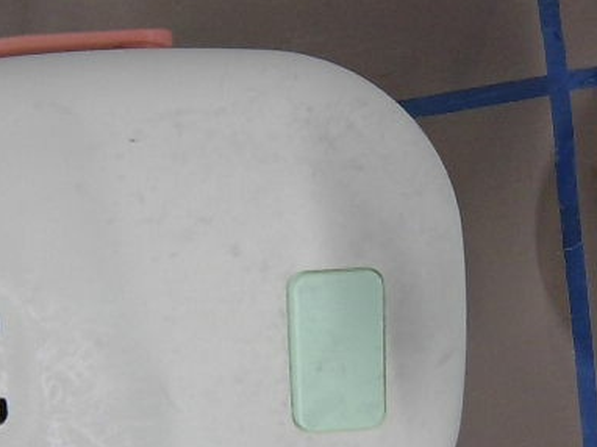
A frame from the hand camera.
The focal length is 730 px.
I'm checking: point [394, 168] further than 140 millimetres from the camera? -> Yes.
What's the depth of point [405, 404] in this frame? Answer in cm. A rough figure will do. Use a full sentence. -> In camera coordinates, point [405, 404] has a depth of 20 centimetres.
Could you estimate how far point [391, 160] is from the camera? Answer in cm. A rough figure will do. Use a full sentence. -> From the viewpoint of this photo, point [391, 160] is 19 centimetres away.
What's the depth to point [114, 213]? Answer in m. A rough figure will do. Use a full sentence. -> From the viewpoint of this photo, point [114, 213] is 0.19 metres away.
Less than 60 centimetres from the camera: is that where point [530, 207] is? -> Yes.
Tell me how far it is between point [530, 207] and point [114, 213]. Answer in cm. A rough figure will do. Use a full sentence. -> The distance from point [530, 207] to point [114, 213] is 25 centimetres.
